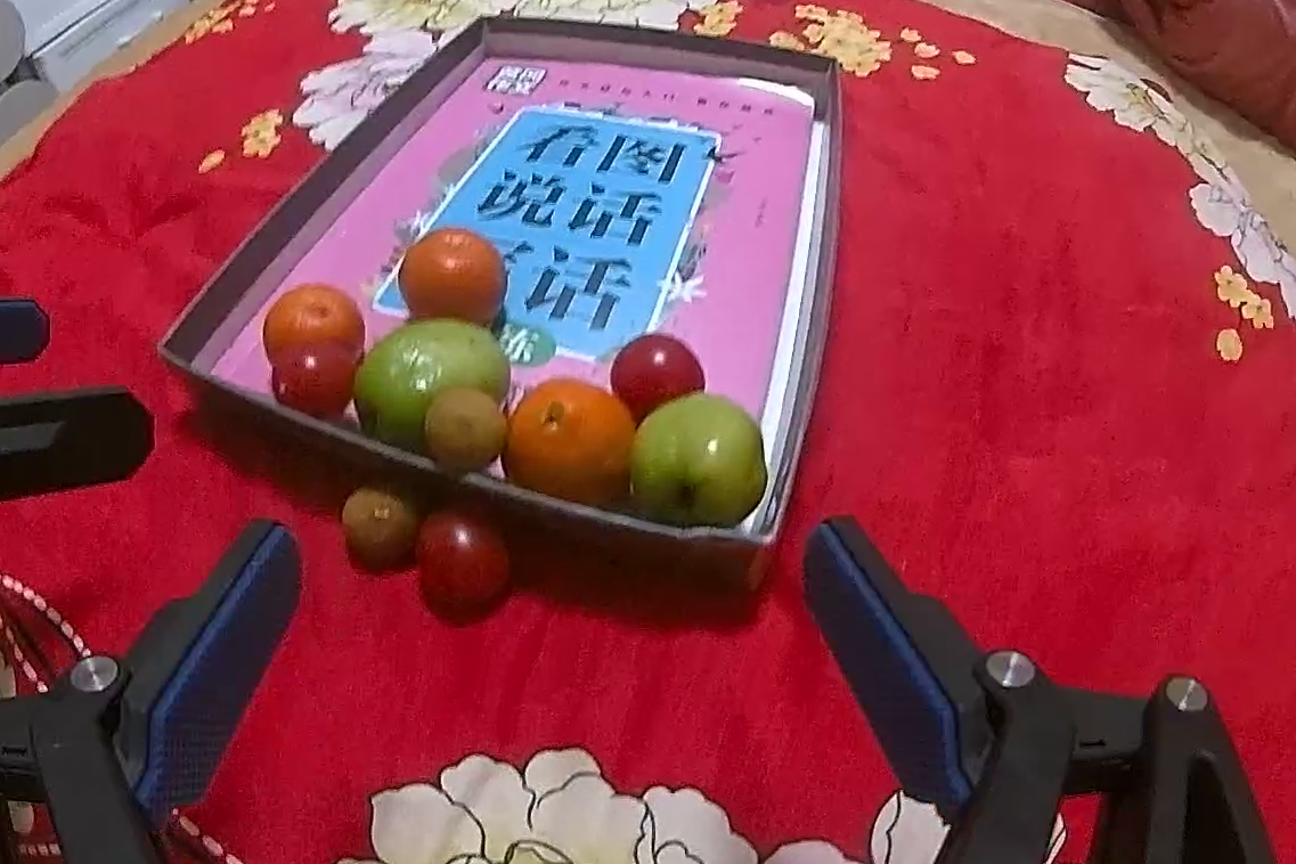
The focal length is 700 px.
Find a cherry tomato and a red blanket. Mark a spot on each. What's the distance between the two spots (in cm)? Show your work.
Cherry tomato: at (465, 568), depth ≈ 19.6 cm
Red blanket: at (1092, 418), depth ≈ 21.3 cm
Gap in the image plane ≈ 23.9 cm
Depth gap = 21.3 - 19.6 = 1.7 cm
Distance = √(gap in the image plane² + depth gap²) = √(23.9² + 1.7²) = 24.0 cm
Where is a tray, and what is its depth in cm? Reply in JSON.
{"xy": [681, 165], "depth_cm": 34.3}
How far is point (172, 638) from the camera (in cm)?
7.7
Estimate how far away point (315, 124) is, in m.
0.40
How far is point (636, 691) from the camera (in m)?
0.18
